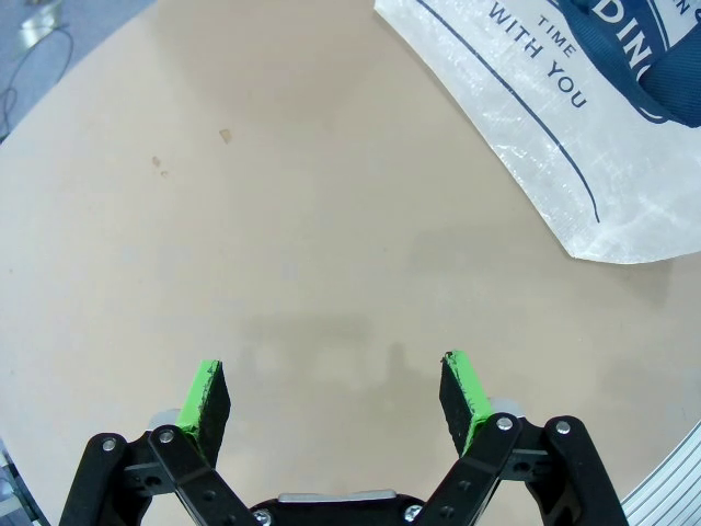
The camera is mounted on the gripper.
**How far back from the lens is point column 137, row 159?
(A) 10.6 inches
(B) 20.4 inches**
A

**From the camera, how far is point column 83, row 340?
(A) 18.3 inches
(B) 10.4 inches
(C) 56.7 inches
(D) 32.2 inches**
B

**Check which of point column 477, row 487 and point column 221, row 243 is farther from the camera.
(A) point column 477, row 487
(B) point column 221, row 243**
B

**How far from the camera would you say point column 104, row 327 is?
(A) 10.3 inches
(B) 5.2 inches**
A

**Quick check: how far is point column 652, row 420 from point column 477, row 487?
(A) 20.5 inches
(B) 10.4 inches
(C) 40.2 inches
(D) 79.1 inches**
B

**How far does the camera sit from point column 551, row 244?
(A) 2.7 inches
(B) 5.1 inches
(C) 9.6 inches**
C

